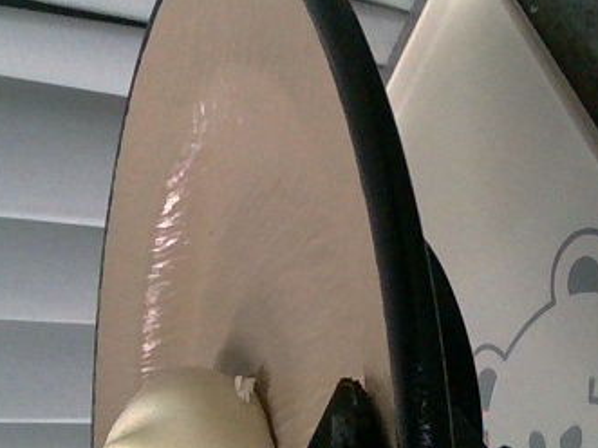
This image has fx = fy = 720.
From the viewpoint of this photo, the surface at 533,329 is 25.5 centimeters away.
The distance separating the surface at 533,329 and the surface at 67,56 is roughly 29.3 centimeters.
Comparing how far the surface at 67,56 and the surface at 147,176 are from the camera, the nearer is the surface at 147,176.
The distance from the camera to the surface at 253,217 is 17.9 centimeters.
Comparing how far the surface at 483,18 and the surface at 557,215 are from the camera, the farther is the surface at 483,18.
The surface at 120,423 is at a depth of 17.6 centimeters.
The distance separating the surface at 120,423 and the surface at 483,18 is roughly 23.6 centimeters.
